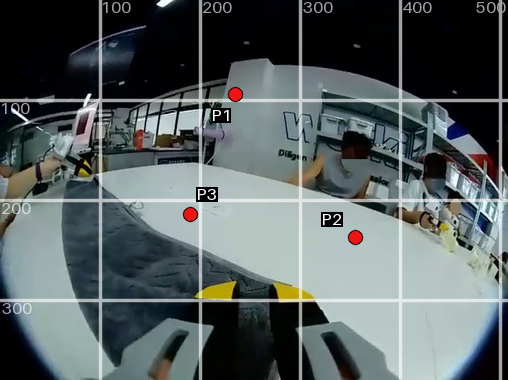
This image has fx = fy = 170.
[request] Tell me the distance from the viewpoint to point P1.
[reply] It's roughly 259 centimeters from the lens.
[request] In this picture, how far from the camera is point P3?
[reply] It's roughly 38 centimeters from the lens.
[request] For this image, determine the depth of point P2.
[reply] Approximately 39 centimeters.
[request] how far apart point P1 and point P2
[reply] Straight line: 311 centimeters.
